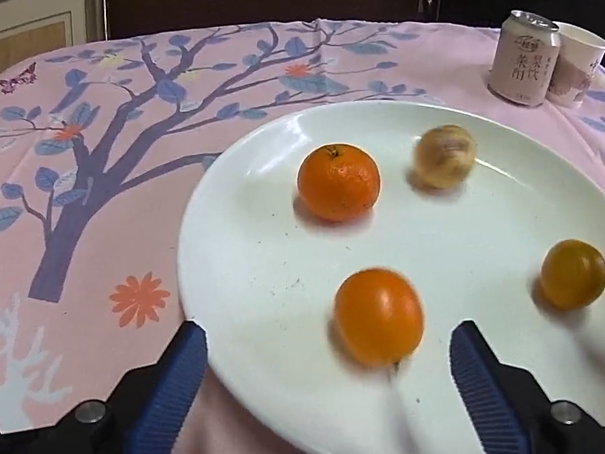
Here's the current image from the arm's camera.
Which would more easily pass through a narrow gap, the big orange seen at <339, 178> or the white plate seen at <259, 273>? Answer in JSON. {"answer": "the big orange"}
If a list named the big orange seen at <339, 178> as the compact one and the white plate seen at <259, 273> as the bulky one, would the list contain an error? Answer in JSON. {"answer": "no"}
